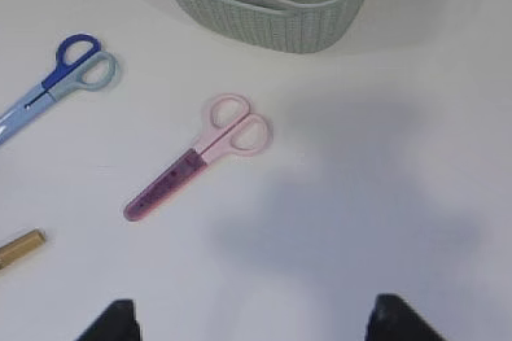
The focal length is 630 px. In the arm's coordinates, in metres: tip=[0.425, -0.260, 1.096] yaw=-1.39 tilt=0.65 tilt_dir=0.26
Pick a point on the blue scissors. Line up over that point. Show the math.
Blue scissors: at (44, 94)
Going straight down, the gripper lands at: (268, 323)
Error right in the picture ~ -0.167 m
Error up in the picture ~ 0.172 m
Picture right, in the arm's axes = (cos(yaw), sin(yaw)) = (cos(-1.39), sin(-1.39)) = (0.180, -0.984)
Picture up, in the arm's axes = (-sin(yaw), cos(yaw)) = (0.984, 0.180)
Move = error right * picture right + error up * picture up = -0.167 * (0.180, -0.984) + 0.172 * (0.984, 0.180) = (0.139, 0.195) m
Target = tip + move = (0.425, -0.260) + (0.139, 0.195) = (0.564, -0.065) m
Distance to move = sqrt(0.139**2 + 0.195**2) = 0.239 m
Already lined up (within 0.02 m)? 0.239 >= 0.02, so no
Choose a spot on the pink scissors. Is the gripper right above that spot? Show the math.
Pink scissors: at (202, 154)
Going straight down, the gripper lands at: (268, 323)
Error right in the picture ~ -0.046 m
Error up in the picture ~ 0.120 m
Picture right, in the arm's axes = (cos(yaw), sin(yaw)) = (cos(-1.39), sin(-1.39)) = (0.180, -0.984)
Picture up, in the arm's axes = (-sin(yaw), cos(yaw)) = (0.984, 0.180)
Move = error right * picture right + error up * picture up = -0.046 * (0.180, -0.984) + 0.120 * (0.984, 0.180) = (0.110, 0.067) m
Target = tip + move = (0.425, -0.260) + (0.110, 0.067) = (0.535, -0.193) m
Distance to move = sqrt(0.110**2 + 0.067**2) = 0.129 m
Lined up (within 0.02 m)? 0.129 >= 0.02, so no
